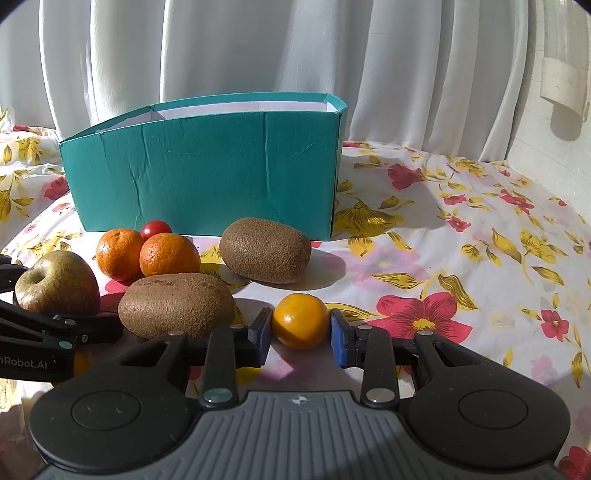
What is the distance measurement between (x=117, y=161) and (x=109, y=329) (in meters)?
0.148

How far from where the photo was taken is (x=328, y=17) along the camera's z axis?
0.323 metres

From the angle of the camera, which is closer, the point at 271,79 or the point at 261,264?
the point at 261,264

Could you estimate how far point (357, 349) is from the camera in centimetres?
9.2

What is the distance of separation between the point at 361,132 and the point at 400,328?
40.9 cm

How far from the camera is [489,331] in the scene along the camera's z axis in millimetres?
153

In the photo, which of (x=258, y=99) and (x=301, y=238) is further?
(x=258, y=99)

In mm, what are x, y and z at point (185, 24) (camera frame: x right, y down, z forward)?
(-181, -358, 302)

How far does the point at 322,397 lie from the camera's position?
5.6cm

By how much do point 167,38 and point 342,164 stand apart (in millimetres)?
357

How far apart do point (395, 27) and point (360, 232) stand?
382mm

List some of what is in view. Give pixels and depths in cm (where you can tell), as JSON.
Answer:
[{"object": "white floral cloth", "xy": [462, 259], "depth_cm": 21.9}, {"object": "white fixture", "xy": [562, 85]}, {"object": "small yellow-orange fruit", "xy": [301, 321], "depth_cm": 12.3}]

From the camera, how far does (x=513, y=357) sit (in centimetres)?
13.4

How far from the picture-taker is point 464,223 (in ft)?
0.881

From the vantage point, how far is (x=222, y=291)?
148 millimetres

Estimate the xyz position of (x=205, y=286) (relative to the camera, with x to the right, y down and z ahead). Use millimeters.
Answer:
(-51, 21, 144)

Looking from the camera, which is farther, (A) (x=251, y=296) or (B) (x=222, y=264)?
(B) (x=222, y=264)

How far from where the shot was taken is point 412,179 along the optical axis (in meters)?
0.357
